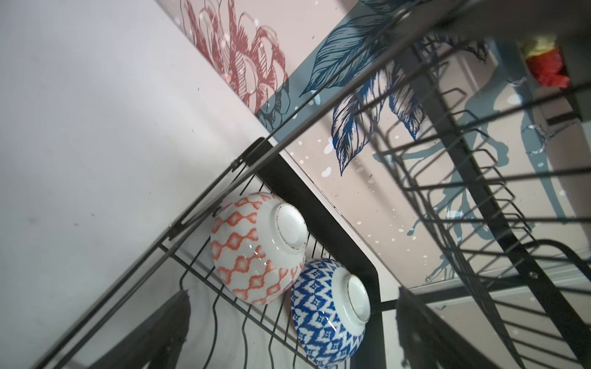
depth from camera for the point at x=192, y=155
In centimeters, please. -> 26.3 cm
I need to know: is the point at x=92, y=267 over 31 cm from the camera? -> No
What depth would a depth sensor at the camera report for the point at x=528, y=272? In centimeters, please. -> 20.8 cm
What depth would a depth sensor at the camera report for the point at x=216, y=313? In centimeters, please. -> 19.1 cm
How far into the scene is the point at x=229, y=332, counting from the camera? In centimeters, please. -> 19.1 cm
